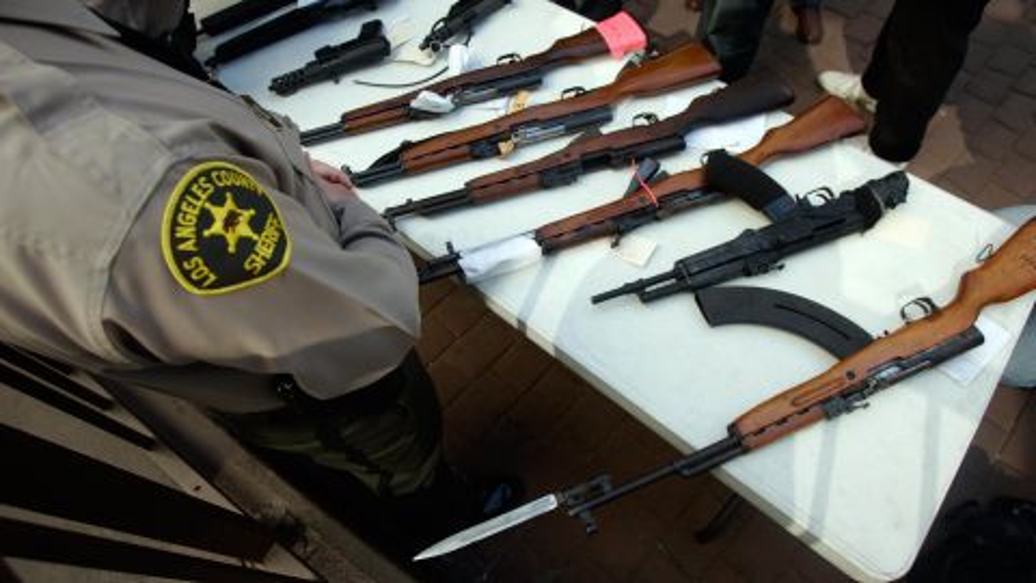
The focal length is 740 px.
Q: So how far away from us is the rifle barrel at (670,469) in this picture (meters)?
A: 1.069 m.
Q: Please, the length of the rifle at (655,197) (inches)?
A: 34.2 in.
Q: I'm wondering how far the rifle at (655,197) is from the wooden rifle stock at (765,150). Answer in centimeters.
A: 23.9 cm.
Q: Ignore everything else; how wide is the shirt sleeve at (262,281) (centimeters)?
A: 19.2 cm.
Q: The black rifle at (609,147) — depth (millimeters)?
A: 1462 mm.
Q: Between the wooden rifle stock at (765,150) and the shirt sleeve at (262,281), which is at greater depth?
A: The wooden rifle stock.
